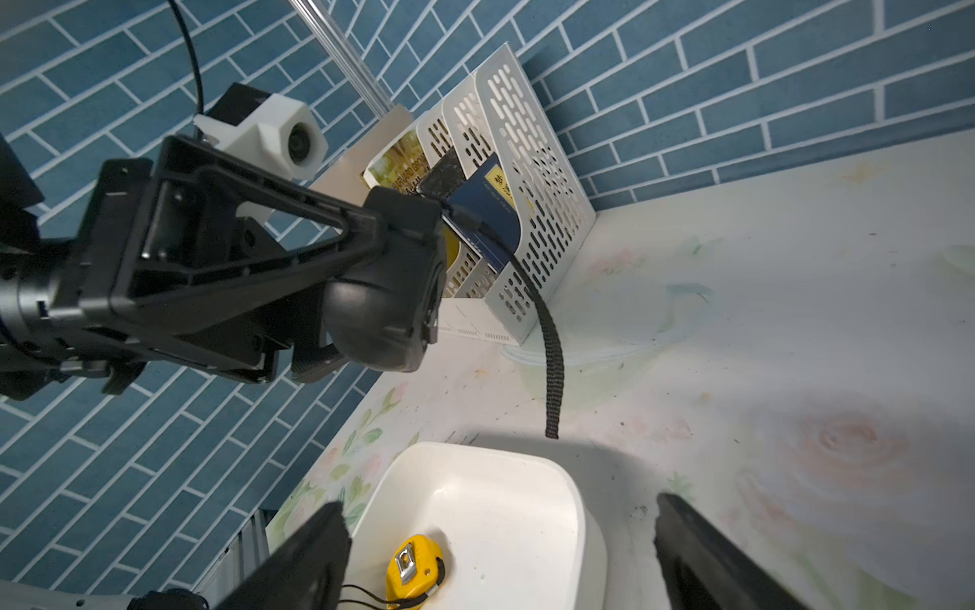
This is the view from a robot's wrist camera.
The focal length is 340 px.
Q: how much do i slide the jaws over and up or down so they're lined up on the black tape measure seen at 382,327
A: Left: 4.6 centimeters; up: 2.2 centimeters
Q: How far into the scene is the black tape measure seen at 382,327, counting from the camera?
A: About 13.8 centimeters
Q: Tool tip moves 7 centimeters along its heading. Still short of the yellow tape measure seen at 414,568 afterwards? (Y/N)
A: Y
Q: For the next grasp on the yellow tape measure seen at 414,568, shift left or shift right?
A: Left
Q: Up or down, and how much, to bring the fingers in line with the yellow tape measure seen at 414,568 in the wrist camera picture?
A: Down: 26.4 centimeters
